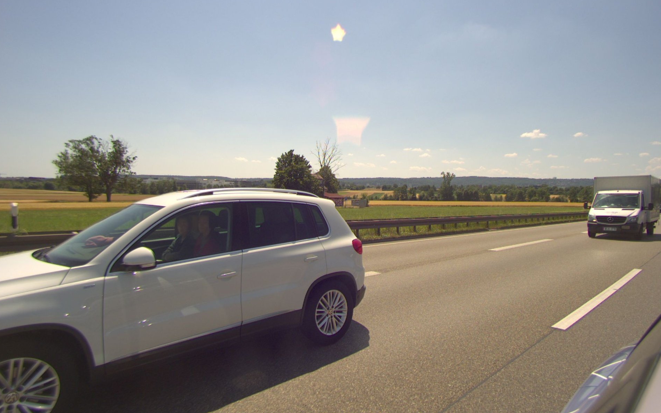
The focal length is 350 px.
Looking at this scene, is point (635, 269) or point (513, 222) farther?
point (513, 222)

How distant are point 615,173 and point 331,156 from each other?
6014 cm

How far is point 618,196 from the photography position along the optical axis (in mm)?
17710

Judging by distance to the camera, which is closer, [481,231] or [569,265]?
[569,265]

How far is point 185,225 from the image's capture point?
3280 millimetres

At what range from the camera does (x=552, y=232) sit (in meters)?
18.7

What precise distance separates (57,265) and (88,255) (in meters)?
0.23

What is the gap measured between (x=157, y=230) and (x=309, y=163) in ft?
250

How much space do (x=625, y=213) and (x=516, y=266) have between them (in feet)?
37.7

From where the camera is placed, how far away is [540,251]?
11.3m

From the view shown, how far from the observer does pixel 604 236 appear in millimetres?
16463

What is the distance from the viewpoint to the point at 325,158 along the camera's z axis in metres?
79.0

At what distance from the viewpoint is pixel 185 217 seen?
3.82 m

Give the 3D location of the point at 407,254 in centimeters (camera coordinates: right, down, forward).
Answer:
(232, 137, 1045)

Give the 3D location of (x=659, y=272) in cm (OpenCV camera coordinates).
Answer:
(727, 139, 777)

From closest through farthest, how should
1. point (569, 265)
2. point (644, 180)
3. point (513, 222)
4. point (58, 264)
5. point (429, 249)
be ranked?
point (58, 264) → point (569, 265) → point (429, 249) → point (644, 180) → point (513, 222)

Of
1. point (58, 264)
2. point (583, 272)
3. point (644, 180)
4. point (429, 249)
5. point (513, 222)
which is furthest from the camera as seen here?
point (513, 222)

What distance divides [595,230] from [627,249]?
614 cm

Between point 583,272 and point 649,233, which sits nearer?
point 583,272

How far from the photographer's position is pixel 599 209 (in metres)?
16.7

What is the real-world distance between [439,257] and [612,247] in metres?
7.08

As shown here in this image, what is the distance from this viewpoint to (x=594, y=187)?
18514 mm

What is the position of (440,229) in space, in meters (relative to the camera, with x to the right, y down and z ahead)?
(5.55, 1.10, 17.64)
